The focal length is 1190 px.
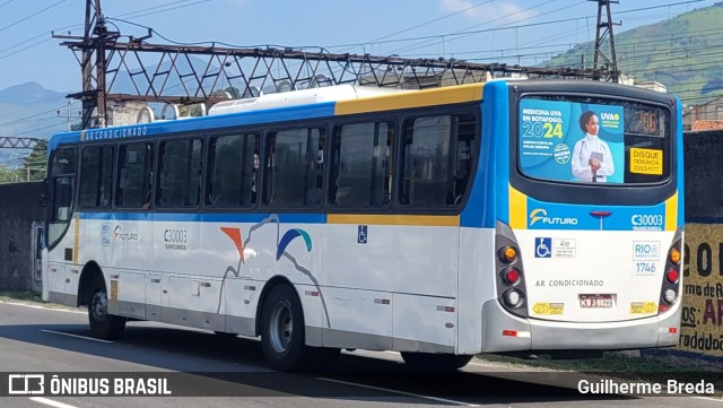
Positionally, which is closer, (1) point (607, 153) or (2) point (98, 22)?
(1) point (607, 153)

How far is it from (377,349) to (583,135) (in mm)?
3232

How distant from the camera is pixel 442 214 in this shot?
12.0 m

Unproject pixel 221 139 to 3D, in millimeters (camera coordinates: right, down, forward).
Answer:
(-1885, -870, 16016)

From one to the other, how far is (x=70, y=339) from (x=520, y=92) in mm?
9860

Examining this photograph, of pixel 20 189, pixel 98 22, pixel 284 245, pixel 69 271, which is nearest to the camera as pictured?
pixel 284 245

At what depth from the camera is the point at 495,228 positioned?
11430mm

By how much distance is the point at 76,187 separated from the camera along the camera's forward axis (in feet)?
64.4

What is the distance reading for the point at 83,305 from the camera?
19.3m

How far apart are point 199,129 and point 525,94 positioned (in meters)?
6.17

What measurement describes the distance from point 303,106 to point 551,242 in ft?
13.6

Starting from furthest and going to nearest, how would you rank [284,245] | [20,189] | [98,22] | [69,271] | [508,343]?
[98,22]
[20,189]
[69,271]
[284,245]
[508,343]

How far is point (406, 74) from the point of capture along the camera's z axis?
185 feet

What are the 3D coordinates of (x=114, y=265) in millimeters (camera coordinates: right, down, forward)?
(-3822, 945, 18359)

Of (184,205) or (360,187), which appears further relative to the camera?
(184,205)

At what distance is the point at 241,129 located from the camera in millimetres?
15617

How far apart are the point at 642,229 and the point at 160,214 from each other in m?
7.67

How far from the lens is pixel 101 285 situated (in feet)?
61.9

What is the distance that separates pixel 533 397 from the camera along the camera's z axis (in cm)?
1231

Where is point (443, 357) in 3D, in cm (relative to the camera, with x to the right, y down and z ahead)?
(102, 190, 1470)

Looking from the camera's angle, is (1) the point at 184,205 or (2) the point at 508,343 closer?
(2) the point at 508,343

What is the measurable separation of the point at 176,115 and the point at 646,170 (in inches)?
329

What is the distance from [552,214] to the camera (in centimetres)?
1172
